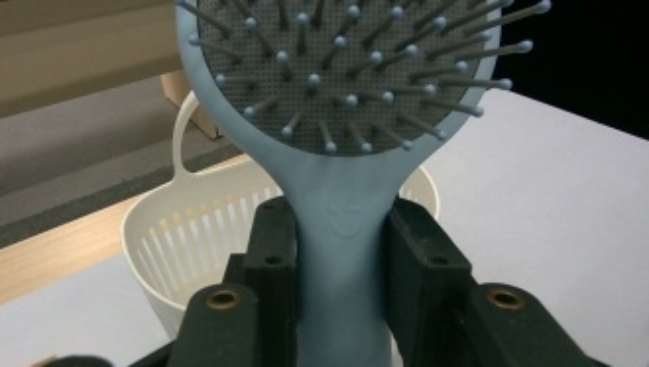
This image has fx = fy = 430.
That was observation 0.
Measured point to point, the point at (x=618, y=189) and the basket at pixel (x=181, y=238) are 37.6 cm apart.
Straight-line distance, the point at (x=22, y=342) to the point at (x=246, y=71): 28.7 cm.
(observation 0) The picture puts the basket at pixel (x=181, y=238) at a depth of 24.7 cm.
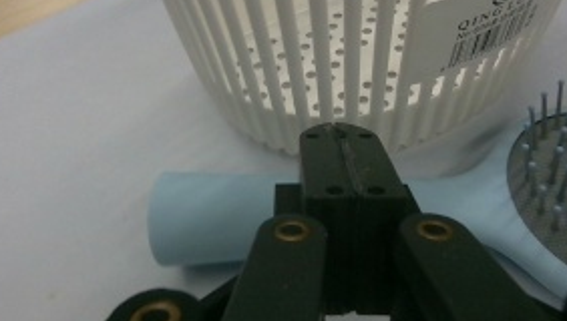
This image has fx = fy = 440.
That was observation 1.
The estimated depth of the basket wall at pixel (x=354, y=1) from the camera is 9.9 cm.
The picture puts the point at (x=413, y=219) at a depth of 7.1 cm.
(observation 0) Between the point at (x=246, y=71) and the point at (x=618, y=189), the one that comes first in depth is the point at (x=246, y=71).
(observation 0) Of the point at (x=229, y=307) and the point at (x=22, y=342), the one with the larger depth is the point at (x=22, y=342).
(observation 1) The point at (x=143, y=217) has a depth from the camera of 17.0 cm.
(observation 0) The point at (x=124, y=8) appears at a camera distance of 139.5 cm.
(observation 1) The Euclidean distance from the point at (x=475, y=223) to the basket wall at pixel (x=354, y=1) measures 8.2 cm.
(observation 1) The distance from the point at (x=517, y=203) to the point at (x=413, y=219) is 8.1 cm.
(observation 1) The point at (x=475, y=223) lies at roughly 13.7 cm from the camera.
